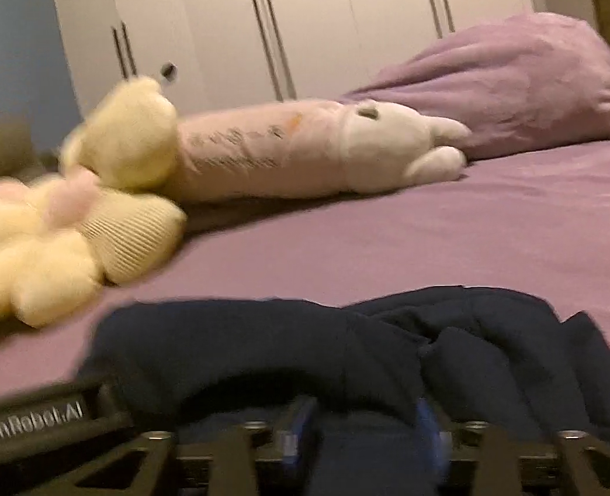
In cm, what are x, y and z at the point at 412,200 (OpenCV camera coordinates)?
(13.0, -5.9, 52.3)

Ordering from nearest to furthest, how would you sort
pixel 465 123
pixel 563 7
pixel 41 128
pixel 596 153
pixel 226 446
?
pixel 226 446 < pixel 596 153 < pixel 465 123 < pixel 41 128 < pixel 563 7

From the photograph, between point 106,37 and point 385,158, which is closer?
point 385,158

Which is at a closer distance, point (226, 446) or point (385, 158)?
point (226, 446)

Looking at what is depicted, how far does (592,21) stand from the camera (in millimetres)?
2580

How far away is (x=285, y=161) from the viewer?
24.13 inches

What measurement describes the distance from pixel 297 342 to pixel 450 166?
18.80 inches

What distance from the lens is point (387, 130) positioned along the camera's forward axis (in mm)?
573

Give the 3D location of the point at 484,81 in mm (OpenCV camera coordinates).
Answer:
(278, -280, 629)

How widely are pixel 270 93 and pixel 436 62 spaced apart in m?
1.479

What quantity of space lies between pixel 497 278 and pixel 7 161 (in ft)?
6.151

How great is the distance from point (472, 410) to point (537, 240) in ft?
0.870

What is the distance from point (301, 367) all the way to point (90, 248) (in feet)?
1.954

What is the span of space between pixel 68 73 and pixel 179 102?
0.828 m

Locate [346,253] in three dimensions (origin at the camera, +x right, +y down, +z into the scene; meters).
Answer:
(0.041, 0.005, 0.434)

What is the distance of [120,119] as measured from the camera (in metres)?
0.653

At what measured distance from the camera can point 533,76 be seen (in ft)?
1.946

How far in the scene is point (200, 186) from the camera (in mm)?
662

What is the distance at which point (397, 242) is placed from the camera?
1.379ft

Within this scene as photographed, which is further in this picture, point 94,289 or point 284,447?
point 94,289

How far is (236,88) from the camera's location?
2071mm

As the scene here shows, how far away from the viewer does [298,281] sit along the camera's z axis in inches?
16.06

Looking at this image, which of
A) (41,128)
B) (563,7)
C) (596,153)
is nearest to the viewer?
(596,153)
